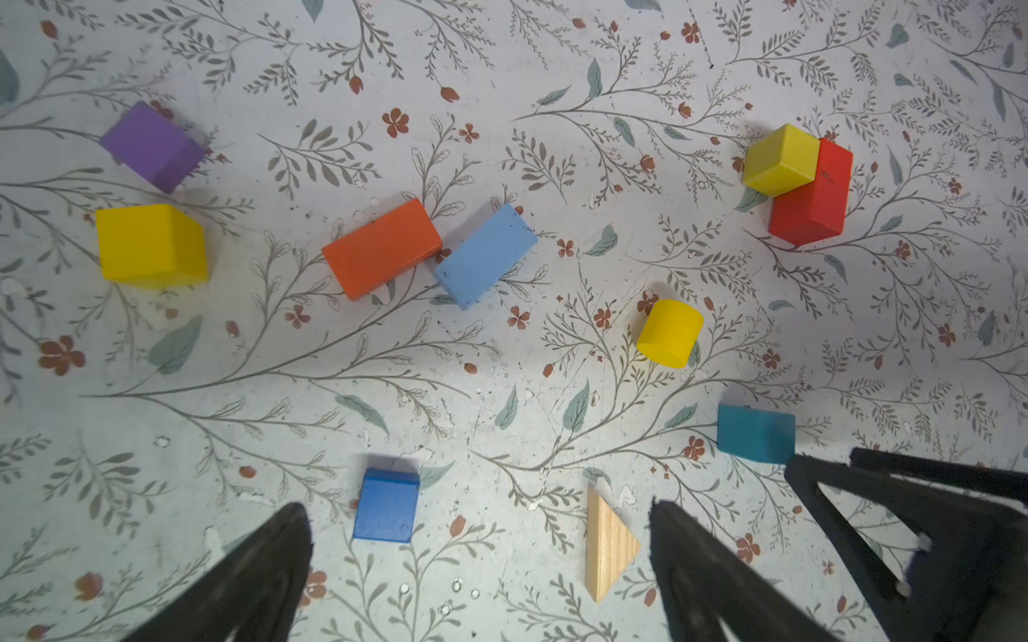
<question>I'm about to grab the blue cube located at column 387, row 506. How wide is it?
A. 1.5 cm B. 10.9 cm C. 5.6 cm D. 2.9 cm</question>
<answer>D.</answer>
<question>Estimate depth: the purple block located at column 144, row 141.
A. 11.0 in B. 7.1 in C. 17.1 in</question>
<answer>B.</answer>
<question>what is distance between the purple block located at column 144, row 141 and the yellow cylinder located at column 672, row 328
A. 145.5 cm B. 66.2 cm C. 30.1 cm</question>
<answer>C.</answer>
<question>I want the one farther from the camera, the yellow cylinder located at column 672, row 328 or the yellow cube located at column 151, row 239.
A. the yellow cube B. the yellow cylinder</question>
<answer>B.</answer>
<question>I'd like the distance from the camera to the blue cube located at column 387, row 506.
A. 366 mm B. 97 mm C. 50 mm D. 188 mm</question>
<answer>D.</answer>
